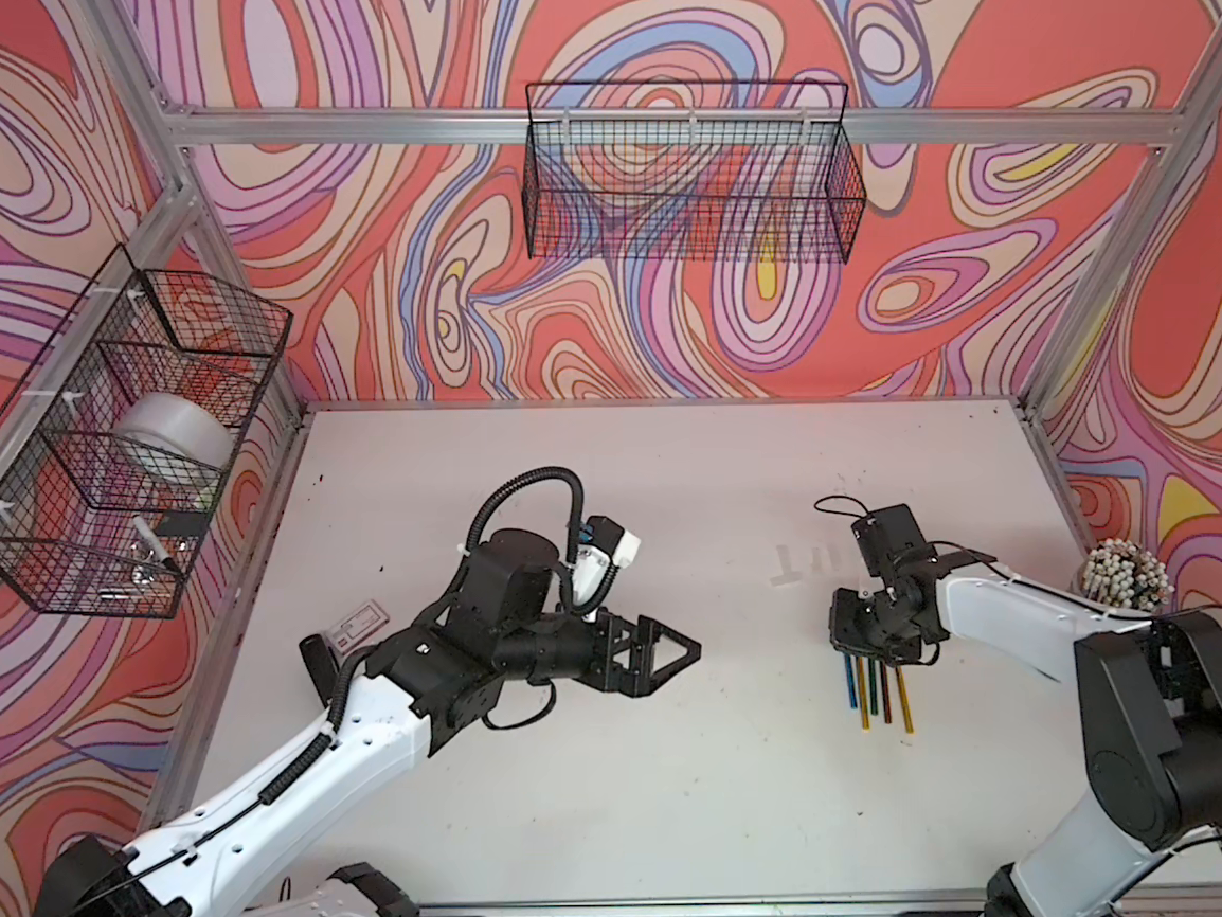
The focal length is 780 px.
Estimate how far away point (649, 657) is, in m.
0.658
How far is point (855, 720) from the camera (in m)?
0.905
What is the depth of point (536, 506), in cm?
58.4
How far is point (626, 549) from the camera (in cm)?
70.1
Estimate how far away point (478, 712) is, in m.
0.581
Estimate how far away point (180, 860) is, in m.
0.424
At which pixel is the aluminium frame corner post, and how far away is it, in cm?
(291, 397), 122.3 cm
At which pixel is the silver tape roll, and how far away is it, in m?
(185, 443), 0.739 m
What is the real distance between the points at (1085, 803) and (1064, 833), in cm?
5.4
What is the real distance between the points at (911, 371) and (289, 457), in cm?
99.0
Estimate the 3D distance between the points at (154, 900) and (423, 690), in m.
0.188
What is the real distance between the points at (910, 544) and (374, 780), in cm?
53.9
